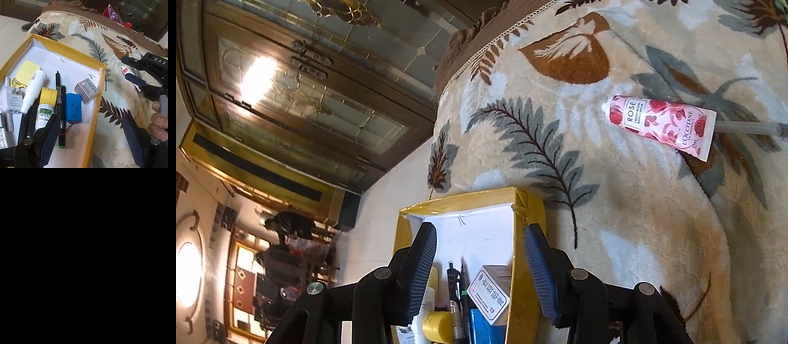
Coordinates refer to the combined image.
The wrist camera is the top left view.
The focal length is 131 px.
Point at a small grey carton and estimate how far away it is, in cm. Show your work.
Pixel: (86, 88)
Endpoints: (79, 82), (93, 99)
Size in the image = √((93 − 79)² + (99 − 82)²) = 22 px
True size ≈ 4.9 cm
Distance from the camera = focal length × true size ÷ size in the image = 131 × 4.9 ÷ 22 = 29.2 cm
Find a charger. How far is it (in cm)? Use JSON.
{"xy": [14, 102], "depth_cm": 21.2}
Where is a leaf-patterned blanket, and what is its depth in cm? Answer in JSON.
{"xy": [114, 108], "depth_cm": 34.5}
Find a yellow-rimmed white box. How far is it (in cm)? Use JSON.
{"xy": [17, 65], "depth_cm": 28.7}
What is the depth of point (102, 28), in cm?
56.4
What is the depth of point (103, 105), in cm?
33.8
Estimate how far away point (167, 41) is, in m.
1.116
